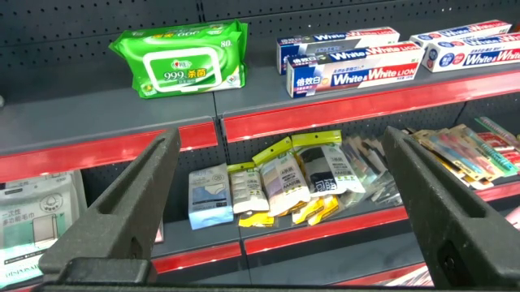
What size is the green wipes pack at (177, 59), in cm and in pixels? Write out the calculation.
Physical size ~ 18.2 cm
Endpoints: (129, 65), (243, 53)
Size in the image = sqrt((243 - 129)**2 + (65 - 53)**2) = 115 px
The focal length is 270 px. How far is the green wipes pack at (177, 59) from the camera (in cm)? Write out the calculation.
Distance from the camera = focal length * physical size / size in the image = 270 * 18.2 / 115 = 42.7 cm
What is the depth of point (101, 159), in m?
0.421
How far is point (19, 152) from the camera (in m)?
0.408
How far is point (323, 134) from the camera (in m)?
0.842
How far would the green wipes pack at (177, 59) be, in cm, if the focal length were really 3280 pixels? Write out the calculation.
Distance from the camera = focal length * physical size / size in the image = 3280 * 18.2 / 115 = 519.1 cm
